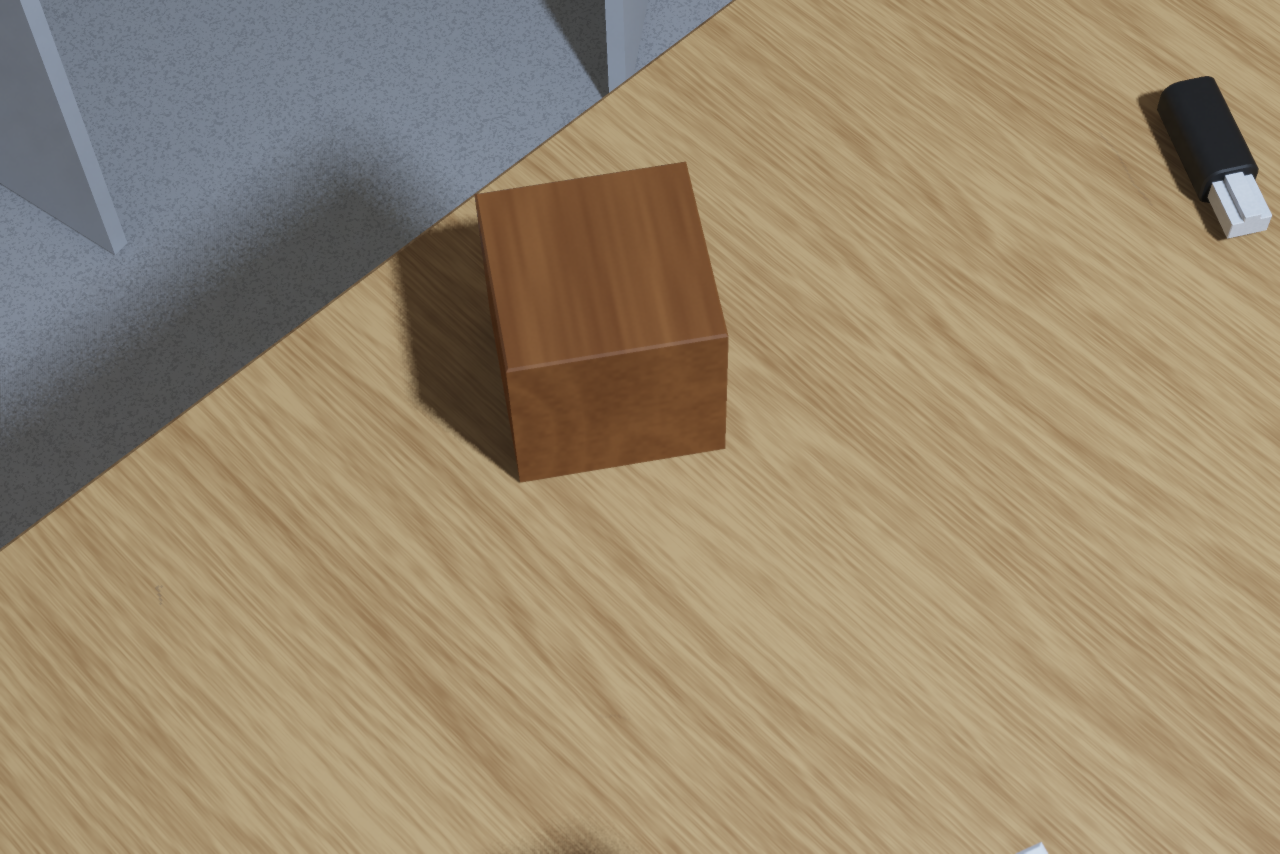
1. From the camera, how far is the plug at 1214,154 (inches)?
24.2
2. Find the distance between the block at 605,320 and the camera. Measure in inches.
21.3
3. Find the real distance, not the image one, between the plug at 1214,154 and the block at 605,320. Measure in inches.
7.4
4. Straight-line distance, pixel 395,629 to pixel 136,778 (inches)?
2.8
5. depth from camera for pixel 395,629
Measure in inches.
22.0
6. Camera-to-pixel 617,339 range (inches)?
21.2
